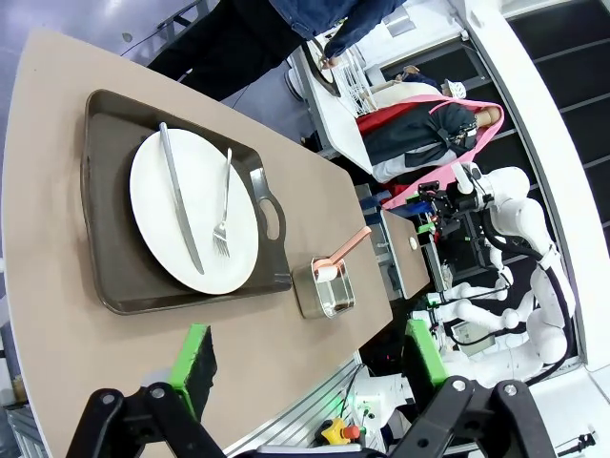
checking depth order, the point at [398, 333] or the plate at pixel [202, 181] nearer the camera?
The plate at pixel [202, 181]
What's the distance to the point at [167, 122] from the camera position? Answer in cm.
46.8 centimeters
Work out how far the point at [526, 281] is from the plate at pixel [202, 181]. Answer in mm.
4429 millimeters
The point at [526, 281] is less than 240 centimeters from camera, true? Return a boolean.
False
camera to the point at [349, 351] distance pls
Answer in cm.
81.6 centimeters
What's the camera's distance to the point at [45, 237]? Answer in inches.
11.2 inches
